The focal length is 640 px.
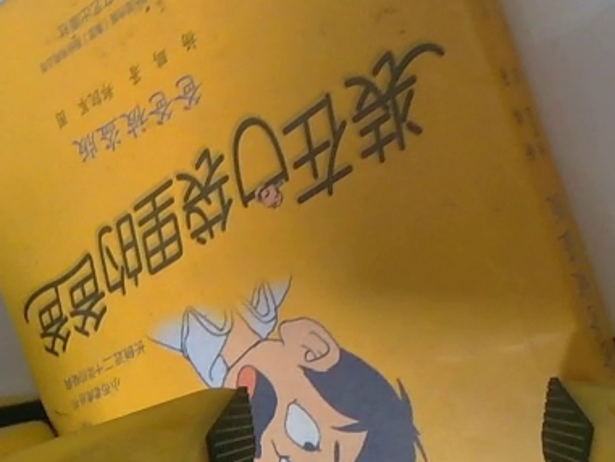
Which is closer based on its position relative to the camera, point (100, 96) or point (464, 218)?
point (464, 218)

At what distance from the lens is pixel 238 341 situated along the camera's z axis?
131 millimetres

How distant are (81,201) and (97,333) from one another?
1.24 inches

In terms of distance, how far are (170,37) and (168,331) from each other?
6.1cm

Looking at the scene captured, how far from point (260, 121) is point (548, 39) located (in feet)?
0.169

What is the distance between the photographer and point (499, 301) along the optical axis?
0.096m

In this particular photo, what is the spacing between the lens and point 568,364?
92mm

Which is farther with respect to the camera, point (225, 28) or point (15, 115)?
point (15, 115)

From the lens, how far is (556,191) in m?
0.095

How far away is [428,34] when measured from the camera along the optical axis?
0.307 ft

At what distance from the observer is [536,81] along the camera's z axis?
0.098m

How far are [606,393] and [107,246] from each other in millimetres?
109

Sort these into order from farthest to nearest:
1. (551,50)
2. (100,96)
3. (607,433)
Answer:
(100,96) → (551,50) → (607,433)

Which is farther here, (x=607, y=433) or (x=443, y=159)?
(x=443, y=159)

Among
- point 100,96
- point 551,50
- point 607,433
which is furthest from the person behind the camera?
point 100,96

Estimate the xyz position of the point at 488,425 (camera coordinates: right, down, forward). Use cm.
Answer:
(2.9, 3.1, 10.1)

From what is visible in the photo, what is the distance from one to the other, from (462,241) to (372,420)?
3.9 cm

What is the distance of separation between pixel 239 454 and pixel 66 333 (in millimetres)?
86

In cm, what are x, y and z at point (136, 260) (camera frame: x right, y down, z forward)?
(-3.7, 0.6, 14.4)

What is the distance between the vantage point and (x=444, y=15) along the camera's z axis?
0.301 feet

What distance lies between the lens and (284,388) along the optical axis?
12.6 cm

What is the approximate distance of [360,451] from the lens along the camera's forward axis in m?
0.118

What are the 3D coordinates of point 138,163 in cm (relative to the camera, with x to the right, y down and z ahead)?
(-3.5, -1.4, 13.7)
